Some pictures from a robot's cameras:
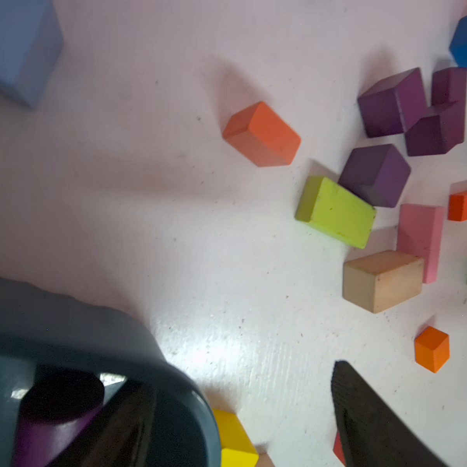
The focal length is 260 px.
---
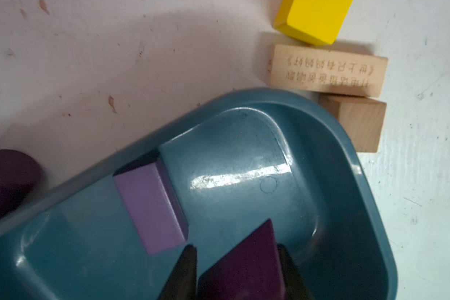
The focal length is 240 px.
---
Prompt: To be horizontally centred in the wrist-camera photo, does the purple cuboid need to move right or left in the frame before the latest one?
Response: Left.

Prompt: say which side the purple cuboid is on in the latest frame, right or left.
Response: Left.

